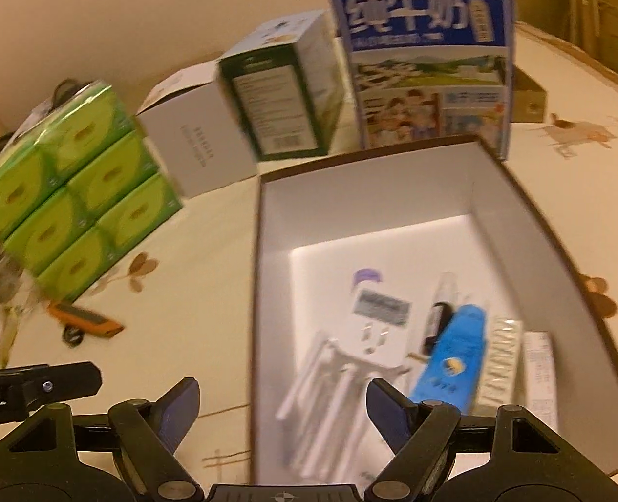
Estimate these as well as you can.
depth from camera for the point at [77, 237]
about 47.3 cm
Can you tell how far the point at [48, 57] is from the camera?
about 90.4 cm
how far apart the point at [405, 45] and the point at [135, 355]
about 51.0 cm
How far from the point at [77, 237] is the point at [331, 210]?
about 37.7 cm
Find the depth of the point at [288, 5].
about 98.2 cm
